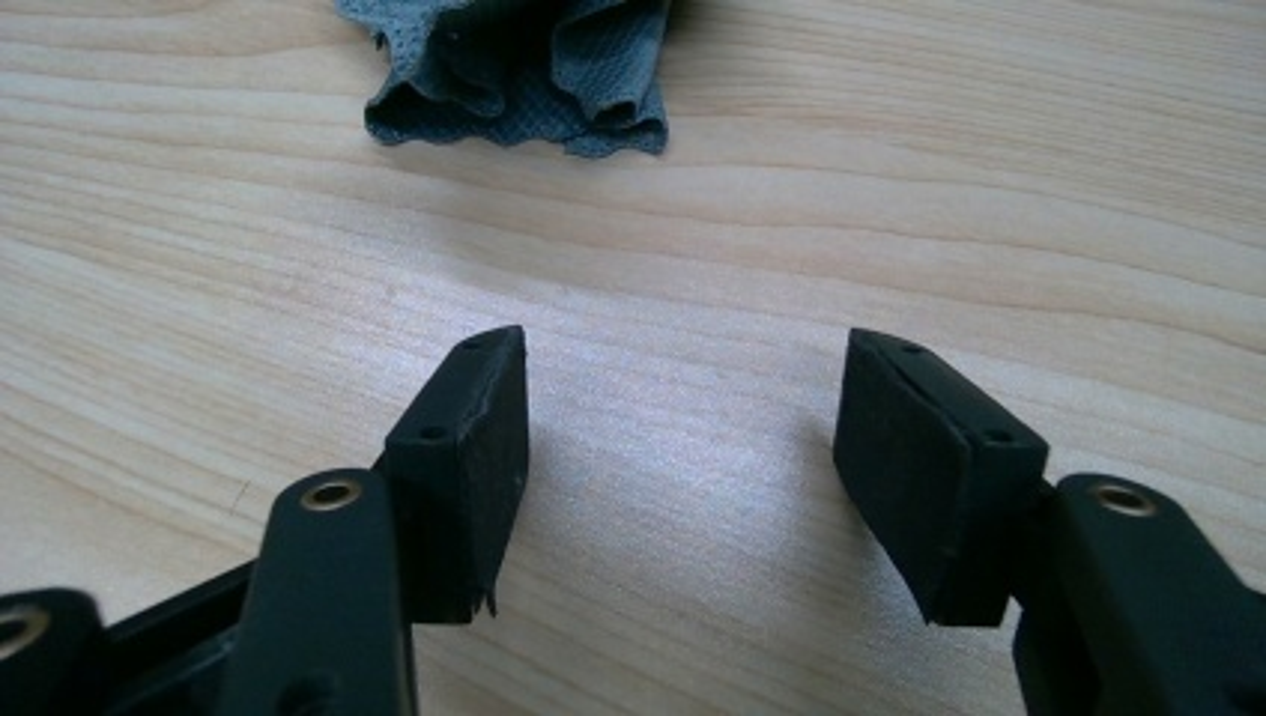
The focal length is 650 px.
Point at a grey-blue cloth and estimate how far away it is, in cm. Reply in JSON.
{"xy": [515, 70], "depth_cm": 14.9}
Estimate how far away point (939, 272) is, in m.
0.13
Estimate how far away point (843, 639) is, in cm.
9.4
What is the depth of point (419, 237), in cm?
13.1
